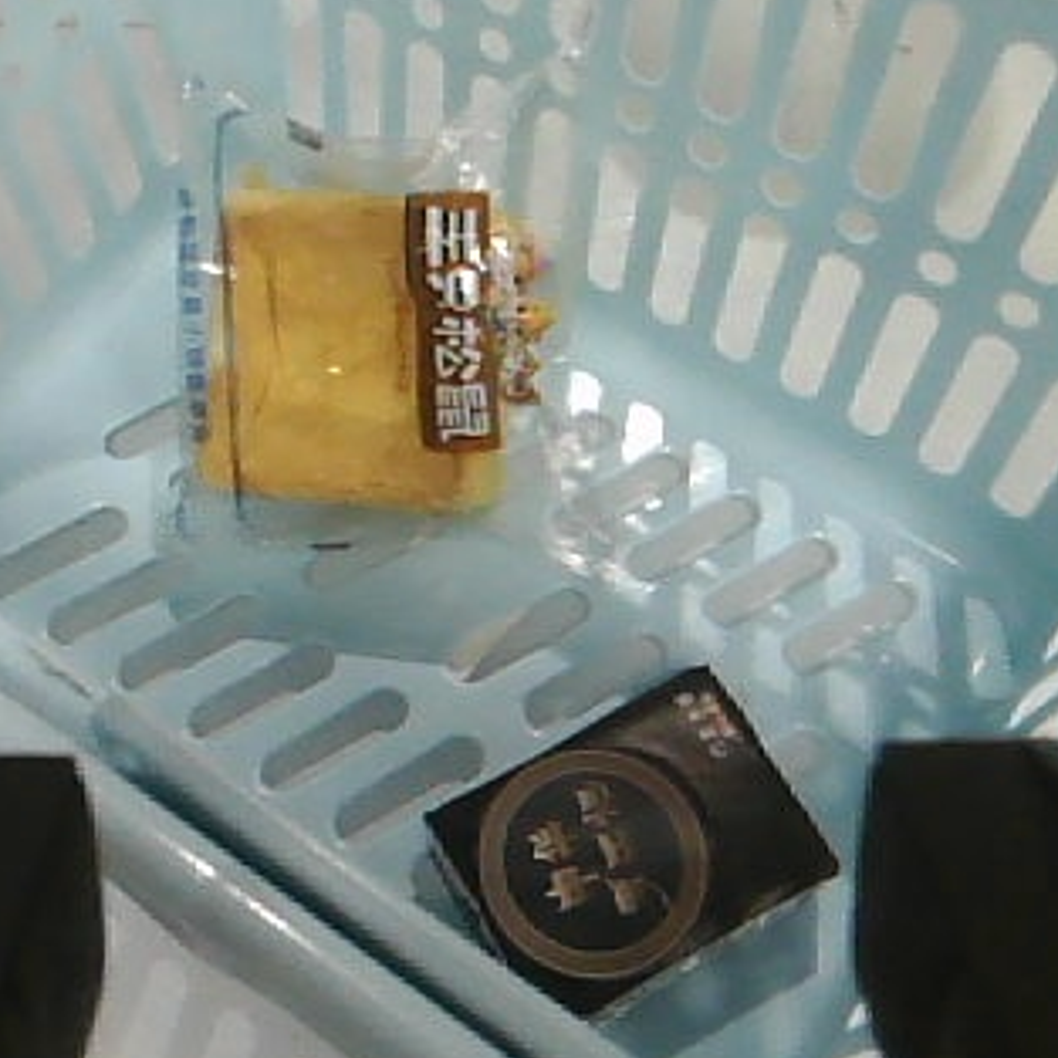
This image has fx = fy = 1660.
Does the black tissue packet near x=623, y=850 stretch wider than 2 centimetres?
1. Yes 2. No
1. Yes
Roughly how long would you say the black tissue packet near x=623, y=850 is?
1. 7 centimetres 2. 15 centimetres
1. 7 centimetres
